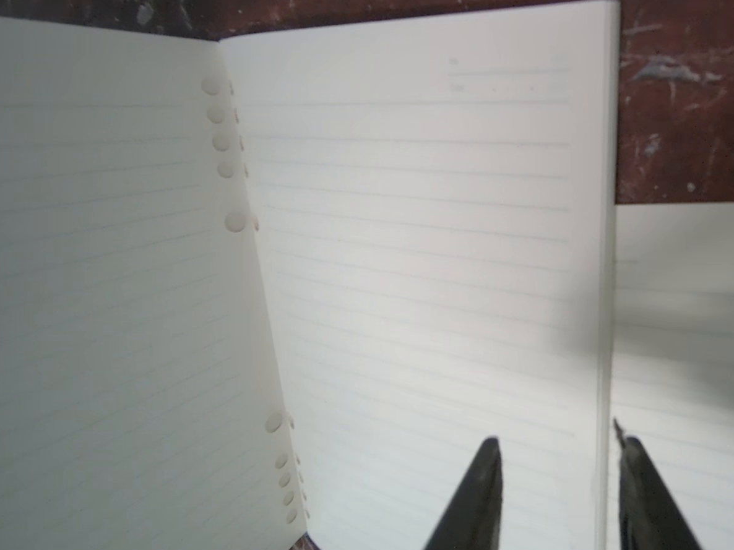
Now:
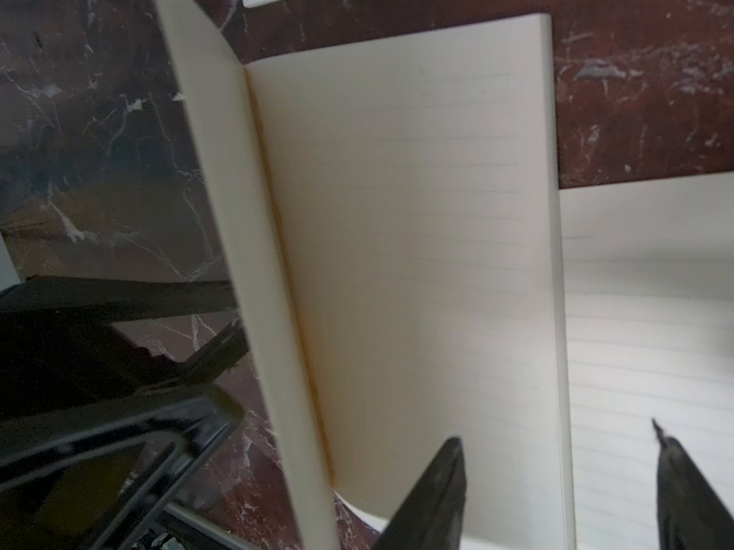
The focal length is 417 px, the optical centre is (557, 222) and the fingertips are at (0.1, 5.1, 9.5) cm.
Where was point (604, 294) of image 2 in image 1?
[661, 329]
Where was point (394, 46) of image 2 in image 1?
[415, 27]
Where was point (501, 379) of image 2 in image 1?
[530, 421]
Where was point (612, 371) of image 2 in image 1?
[662, 417]
